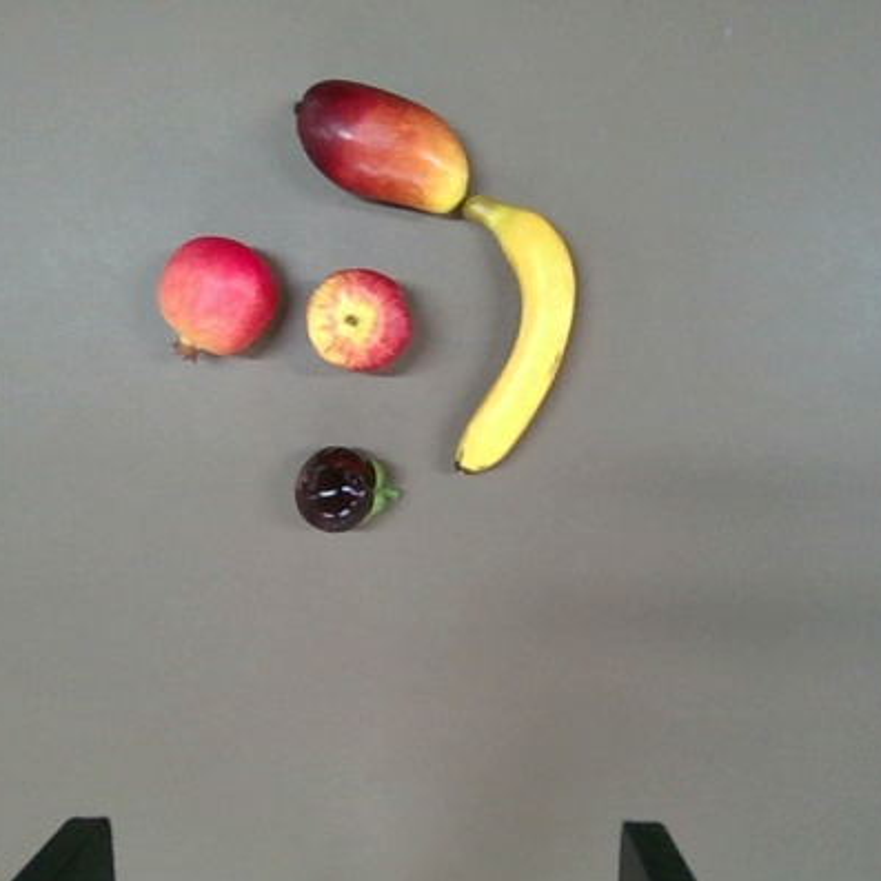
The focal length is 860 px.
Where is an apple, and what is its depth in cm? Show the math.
Pixel: (356, 316)
Edge pixels: (307, 320), (411, 320)
Span in the image = 411 - 307 = 104 px
True span ≈ 6.9 cm
Distance = focal length × true span / span in the image = 860 × 6.9 / 104 = 57.1 cm
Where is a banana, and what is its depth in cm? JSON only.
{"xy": [538, 256], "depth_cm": 57.9}
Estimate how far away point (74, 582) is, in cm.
68.7
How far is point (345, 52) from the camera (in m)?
0.591
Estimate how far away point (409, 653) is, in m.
0.682
